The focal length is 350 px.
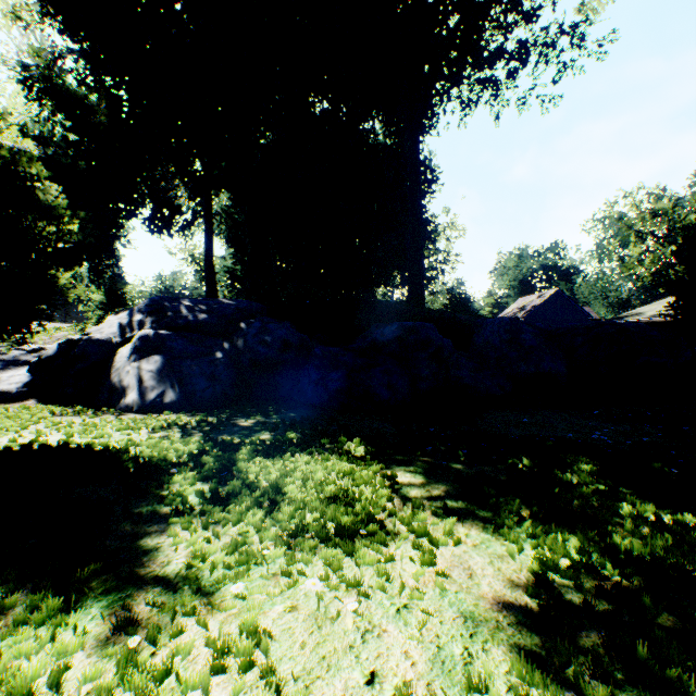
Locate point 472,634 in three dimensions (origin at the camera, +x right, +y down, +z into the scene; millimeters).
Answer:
(590, 1358, 1649)

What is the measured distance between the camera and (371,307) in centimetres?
1134

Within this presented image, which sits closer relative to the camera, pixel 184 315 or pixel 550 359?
pixel 184 315

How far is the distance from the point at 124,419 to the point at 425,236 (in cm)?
4147

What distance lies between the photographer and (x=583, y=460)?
4.13m

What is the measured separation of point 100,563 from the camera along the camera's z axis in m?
2.22

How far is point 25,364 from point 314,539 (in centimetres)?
1080

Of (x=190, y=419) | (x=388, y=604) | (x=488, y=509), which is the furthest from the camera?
(x=190, y=419)

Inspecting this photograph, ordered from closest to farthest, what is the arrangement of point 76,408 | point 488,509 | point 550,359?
point 488,509
point 76,408
point 550,359

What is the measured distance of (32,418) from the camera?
6.75 meters

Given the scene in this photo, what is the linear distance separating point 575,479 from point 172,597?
3.80 meters

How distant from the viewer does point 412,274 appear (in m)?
14.7

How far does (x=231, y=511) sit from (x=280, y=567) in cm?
86

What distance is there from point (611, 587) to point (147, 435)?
19.3 ft

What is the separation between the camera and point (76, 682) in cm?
136

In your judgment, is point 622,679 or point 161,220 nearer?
point 622,679

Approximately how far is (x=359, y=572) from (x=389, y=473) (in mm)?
1769

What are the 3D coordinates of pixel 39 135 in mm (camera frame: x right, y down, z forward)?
(-24668, -17011, 27844)

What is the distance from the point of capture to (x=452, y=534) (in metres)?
2.58

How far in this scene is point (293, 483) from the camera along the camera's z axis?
11.3 feet

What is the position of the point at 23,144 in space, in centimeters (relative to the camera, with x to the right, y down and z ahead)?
(-525, -330, 563)

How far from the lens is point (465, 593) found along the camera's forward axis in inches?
76.3
